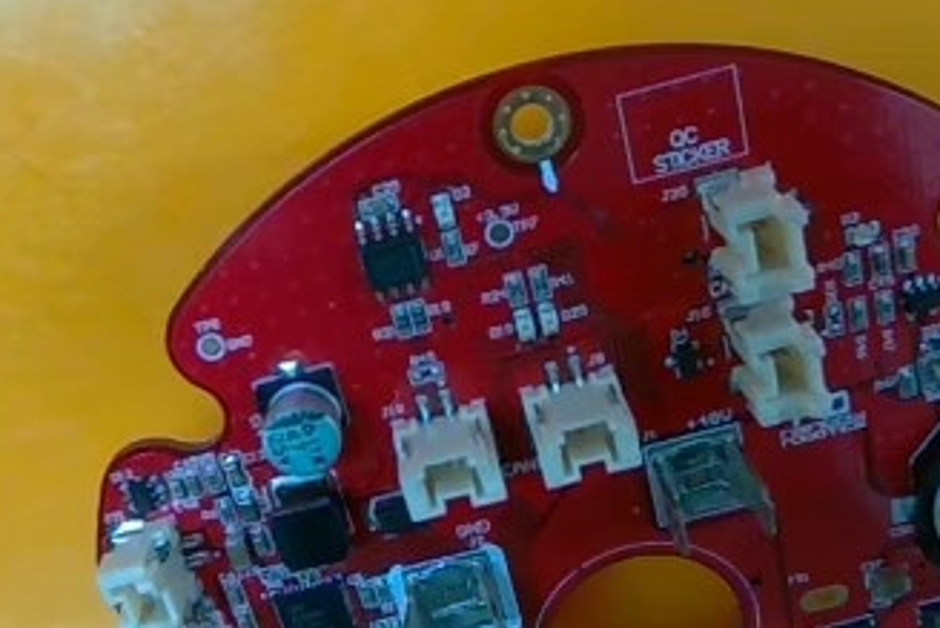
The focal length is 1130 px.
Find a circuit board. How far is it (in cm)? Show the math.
Pixel: (437, 379)
Opposite edges: (119, 457), (912, 494)
Apparent size = sqrt((912 - 119)^2 + (494 - 457)^2) = 794 px
Real size: about 8.0 cm
Distance = focal length * real size / apparent size = 1130 * 8.0 / 794 = 11.4 cm
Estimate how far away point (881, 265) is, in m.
0.11
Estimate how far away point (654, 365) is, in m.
0.11
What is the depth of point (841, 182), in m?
0.10
